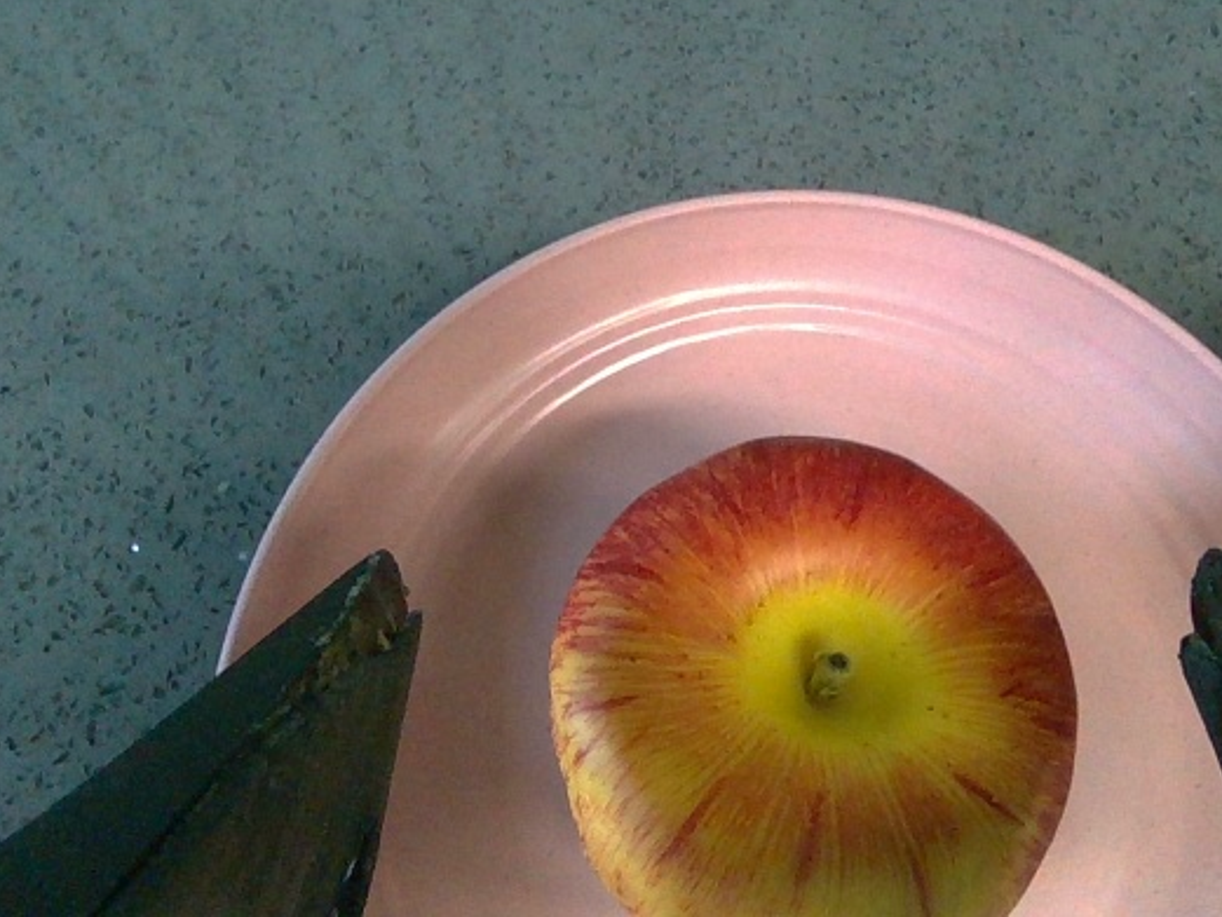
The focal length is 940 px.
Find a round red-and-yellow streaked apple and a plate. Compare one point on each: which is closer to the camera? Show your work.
Round red-and-yellow streaked apple: at (810, 676), depth ~ 11.1 cm
Plate: at (676, 331), depth ~ 19.7 cm
Depths: 11.1 < 19.7
Answer: round red-and-yellow streaked apple
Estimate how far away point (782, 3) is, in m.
0.27
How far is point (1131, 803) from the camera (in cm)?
15.9
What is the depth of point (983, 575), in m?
0.12
